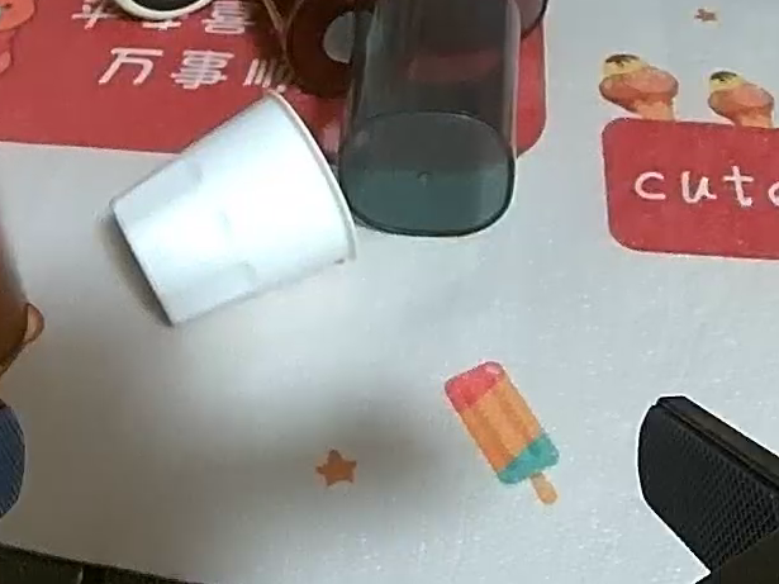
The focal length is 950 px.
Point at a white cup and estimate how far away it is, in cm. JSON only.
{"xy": [238, 214], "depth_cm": 29.5}
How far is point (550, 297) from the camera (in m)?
0.32
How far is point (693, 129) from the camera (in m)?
0.38
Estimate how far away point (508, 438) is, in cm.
28.3
